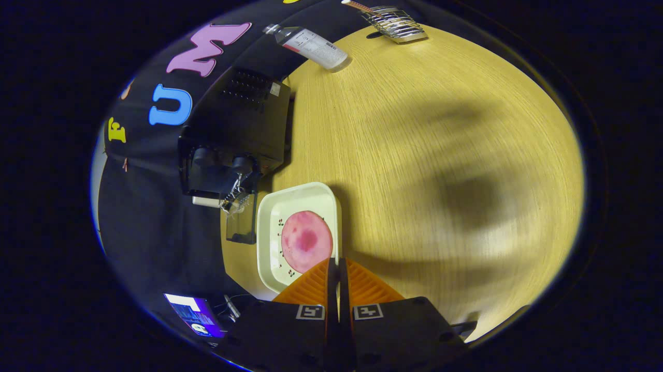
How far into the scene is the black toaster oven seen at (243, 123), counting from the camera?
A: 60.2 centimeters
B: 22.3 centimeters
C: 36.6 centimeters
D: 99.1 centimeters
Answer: B
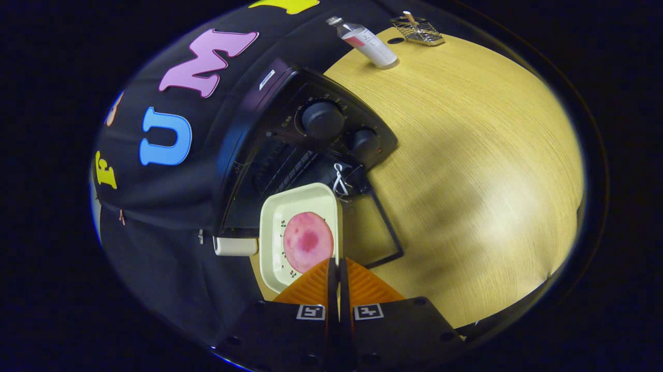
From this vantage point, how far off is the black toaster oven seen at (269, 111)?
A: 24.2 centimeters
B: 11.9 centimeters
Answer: B
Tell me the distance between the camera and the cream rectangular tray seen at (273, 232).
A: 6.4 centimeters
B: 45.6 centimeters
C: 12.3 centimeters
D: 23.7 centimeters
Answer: D
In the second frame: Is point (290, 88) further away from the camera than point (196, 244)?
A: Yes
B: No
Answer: B
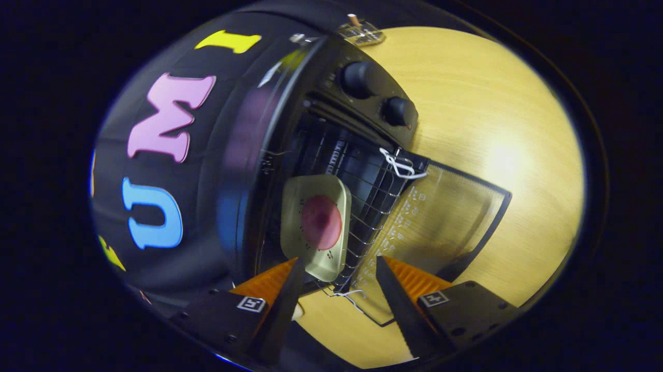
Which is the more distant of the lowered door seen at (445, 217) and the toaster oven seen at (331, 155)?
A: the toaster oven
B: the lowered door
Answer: A
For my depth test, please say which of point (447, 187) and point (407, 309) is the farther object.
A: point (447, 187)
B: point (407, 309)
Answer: A
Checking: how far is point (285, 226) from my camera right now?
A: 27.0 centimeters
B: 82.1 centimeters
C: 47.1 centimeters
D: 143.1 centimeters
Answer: A
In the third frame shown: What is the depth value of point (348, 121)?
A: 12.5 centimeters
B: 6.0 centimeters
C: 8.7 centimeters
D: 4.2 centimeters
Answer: A
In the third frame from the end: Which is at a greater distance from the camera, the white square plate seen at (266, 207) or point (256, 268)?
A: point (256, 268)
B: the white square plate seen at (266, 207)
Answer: A
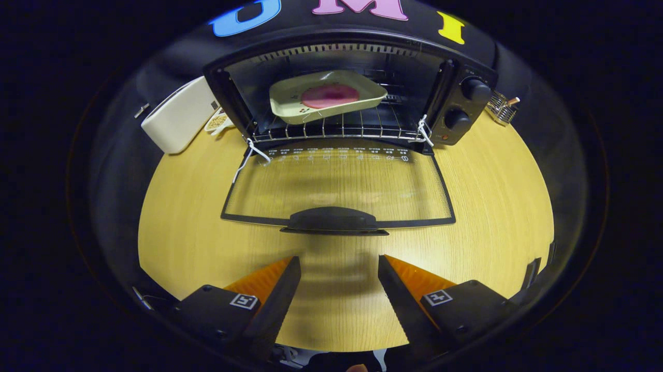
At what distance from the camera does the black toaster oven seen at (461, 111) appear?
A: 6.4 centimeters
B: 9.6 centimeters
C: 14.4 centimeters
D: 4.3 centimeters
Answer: C
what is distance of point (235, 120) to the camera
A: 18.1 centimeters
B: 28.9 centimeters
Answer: A
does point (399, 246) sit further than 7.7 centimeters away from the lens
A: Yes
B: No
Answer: A
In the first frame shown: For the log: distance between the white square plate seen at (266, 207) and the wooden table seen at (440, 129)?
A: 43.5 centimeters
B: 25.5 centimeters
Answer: B
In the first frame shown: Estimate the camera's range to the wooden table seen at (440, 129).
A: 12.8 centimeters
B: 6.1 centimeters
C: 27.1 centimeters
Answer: A
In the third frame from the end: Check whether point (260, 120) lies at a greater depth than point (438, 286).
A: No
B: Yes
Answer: A
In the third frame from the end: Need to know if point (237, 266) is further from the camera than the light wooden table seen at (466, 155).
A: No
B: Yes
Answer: B
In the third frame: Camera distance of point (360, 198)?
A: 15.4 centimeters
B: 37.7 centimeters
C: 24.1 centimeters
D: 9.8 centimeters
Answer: C
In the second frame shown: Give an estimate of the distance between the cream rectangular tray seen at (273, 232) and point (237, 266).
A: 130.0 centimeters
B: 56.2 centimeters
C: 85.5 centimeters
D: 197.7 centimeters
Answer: B
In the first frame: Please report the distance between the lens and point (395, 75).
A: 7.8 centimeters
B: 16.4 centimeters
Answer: B
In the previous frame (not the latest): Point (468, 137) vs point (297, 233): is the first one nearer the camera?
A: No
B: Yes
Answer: B
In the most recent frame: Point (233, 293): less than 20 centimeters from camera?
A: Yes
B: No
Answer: A
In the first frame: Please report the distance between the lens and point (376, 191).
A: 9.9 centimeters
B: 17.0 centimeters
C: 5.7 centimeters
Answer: B
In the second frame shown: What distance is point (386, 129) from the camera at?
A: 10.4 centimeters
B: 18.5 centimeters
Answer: B
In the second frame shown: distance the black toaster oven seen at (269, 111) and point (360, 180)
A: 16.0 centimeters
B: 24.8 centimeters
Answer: A
